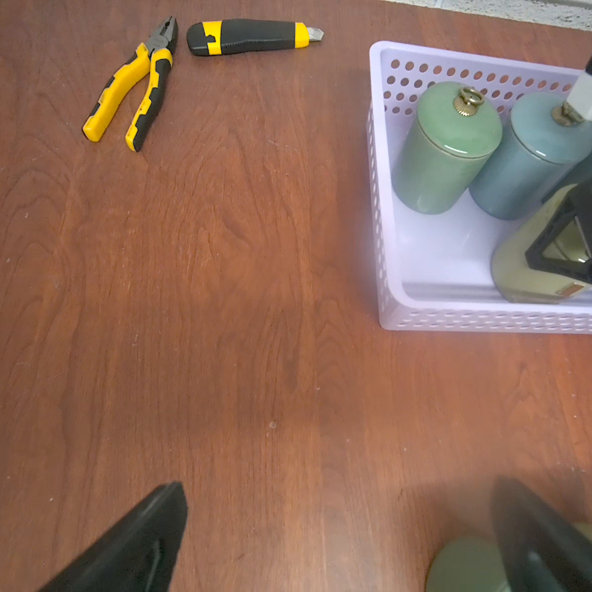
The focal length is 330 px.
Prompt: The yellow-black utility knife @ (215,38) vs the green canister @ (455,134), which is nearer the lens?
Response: The green canister is in front.

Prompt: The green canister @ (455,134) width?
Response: Roughly 0.072 meters.

